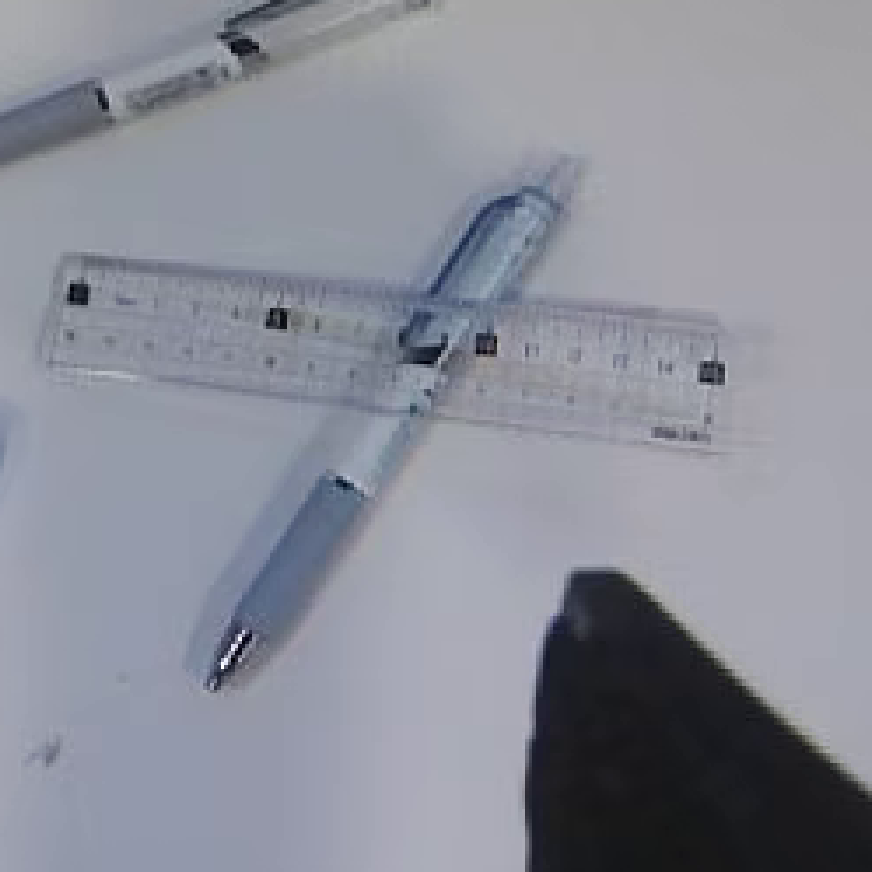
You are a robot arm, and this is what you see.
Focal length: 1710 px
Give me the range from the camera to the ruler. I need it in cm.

39.4

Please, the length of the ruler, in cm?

16.2

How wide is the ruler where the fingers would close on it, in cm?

2.9

